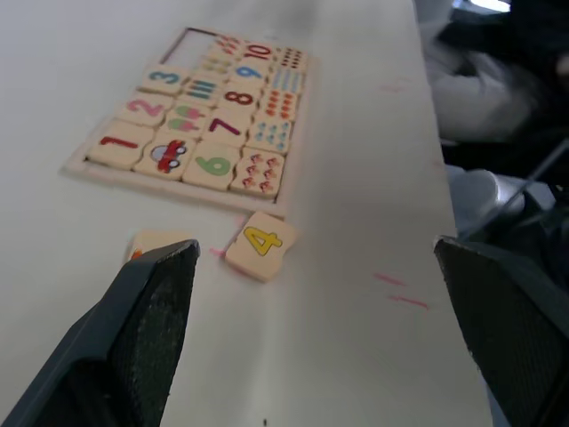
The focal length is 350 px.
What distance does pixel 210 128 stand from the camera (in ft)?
0.76

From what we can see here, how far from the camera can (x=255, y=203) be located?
202mm

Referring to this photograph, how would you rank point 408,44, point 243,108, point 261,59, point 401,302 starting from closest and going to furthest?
point 401,302
point 243,108
point 261,59
point 408,44

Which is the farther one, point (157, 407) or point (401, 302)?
point (401, 302)

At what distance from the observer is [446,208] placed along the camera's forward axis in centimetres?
22.9

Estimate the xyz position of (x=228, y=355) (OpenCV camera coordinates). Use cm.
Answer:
(-2.4, 6.1, 14.9)

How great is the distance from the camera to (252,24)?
345 millimetres

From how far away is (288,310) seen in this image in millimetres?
166

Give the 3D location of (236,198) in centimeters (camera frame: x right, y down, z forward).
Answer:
(-2.7, -0.8, 20.1)

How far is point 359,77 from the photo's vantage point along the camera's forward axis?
314 mm

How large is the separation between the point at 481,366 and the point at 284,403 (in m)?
0.09

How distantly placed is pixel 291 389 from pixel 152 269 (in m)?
0.10

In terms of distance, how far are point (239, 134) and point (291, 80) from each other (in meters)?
0.09

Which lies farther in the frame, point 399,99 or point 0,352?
point 399,99

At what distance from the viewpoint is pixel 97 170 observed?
0.642ft

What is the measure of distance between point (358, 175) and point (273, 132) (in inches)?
2.57

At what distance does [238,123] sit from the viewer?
23.9 cm

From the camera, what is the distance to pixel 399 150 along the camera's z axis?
258 millimetres

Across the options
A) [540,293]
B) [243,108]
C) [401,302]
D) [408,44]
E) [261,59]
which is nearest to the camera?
[540,293]

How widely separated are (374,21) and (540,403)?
428 millimetres

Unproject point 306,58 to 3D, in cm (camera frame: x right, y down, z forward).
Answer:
(1.9, -14.0, 31.5)

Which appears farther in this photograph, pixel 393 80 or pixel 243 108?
pixel 393 80

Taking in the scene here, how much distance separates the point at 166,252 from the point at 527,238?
0.37 metres
